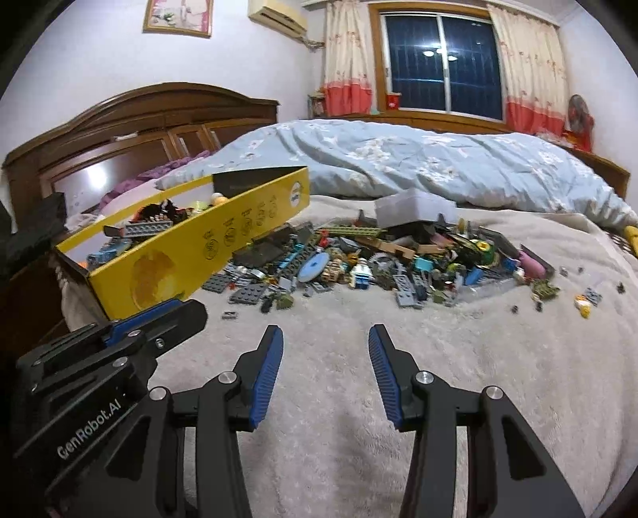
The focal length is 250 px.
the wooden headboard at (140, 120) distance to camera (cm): 81.6
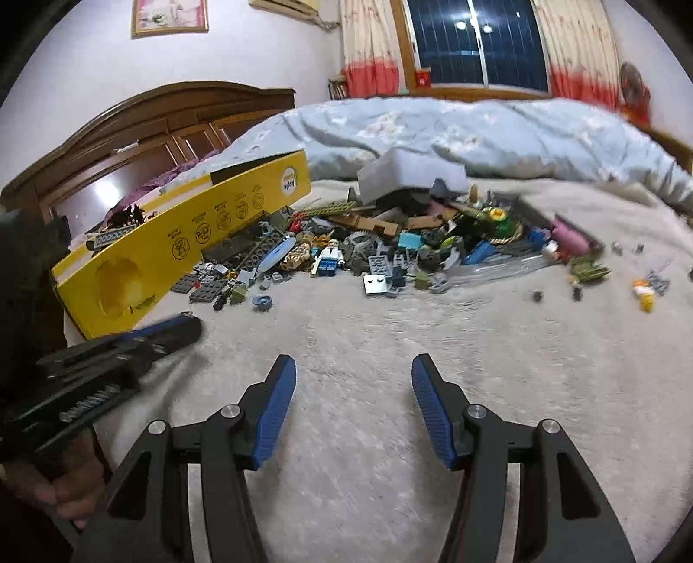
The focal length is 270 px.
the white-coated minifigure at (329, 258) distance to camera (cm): 23.5
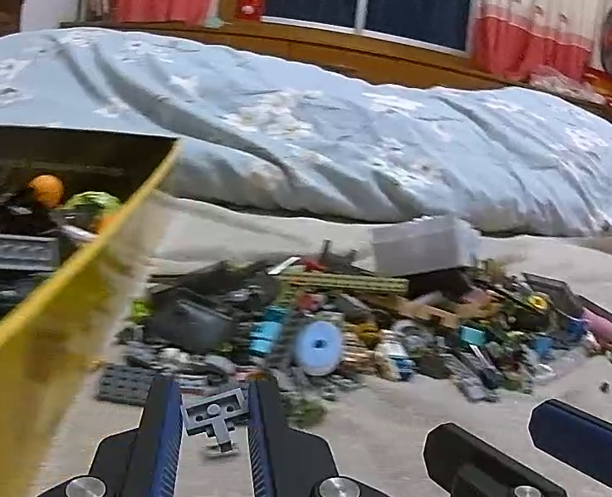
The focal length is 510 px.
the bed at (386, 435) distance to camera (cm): 26.5
